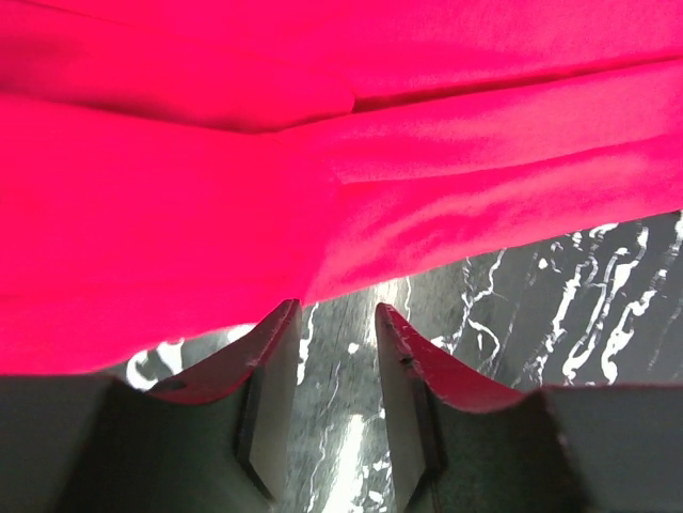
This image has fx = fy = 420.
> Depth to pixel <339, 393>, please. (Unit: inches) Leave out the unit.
10
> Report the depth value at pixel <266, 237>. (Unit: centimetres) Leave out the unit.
18
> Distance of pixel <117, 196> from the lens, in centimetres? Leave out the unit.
16
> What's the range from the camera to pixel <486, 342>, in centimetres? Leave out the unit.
28
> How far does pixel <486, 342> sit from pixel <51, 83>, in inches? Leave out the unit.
10
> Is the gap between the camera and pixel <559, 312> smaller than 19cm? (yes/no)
no
